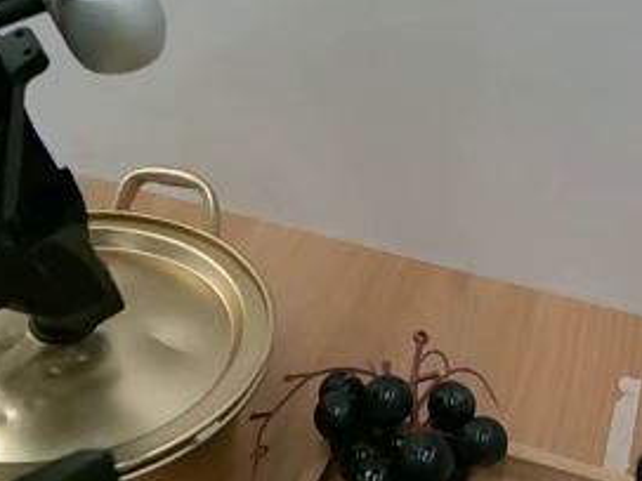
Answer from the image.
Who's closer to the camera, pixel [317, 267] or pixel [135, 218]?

Pixel [135, 218] sits closer.

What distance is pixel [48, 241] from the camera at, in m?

Roughly 0.320 m from the viewpoint.

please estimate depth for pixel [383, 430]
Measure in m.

About 0.373 m from the camera.

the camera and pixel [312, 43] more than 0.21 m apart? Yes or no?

yes

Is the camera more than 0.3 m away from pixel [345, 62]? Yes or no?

yes

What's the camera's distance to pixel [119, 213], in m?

Pixel [119, 213] sits about 0.458 m away.

